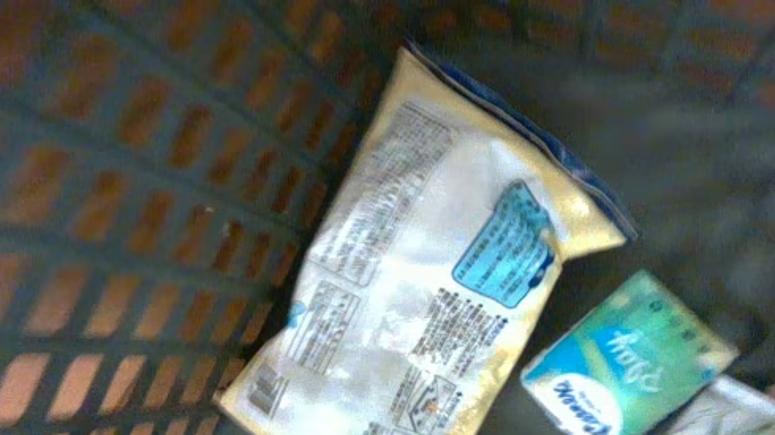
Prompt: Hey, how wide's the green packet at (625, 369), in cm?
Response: 5.3 cm.

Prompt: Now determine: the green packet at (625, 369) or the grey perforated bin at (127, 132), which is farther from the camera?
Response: The green packet.

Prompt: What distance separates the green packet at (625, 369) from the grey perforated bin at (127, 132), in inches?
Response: 8.7 in.

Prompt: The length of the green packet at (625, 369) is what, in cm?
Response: 7.6 cm.

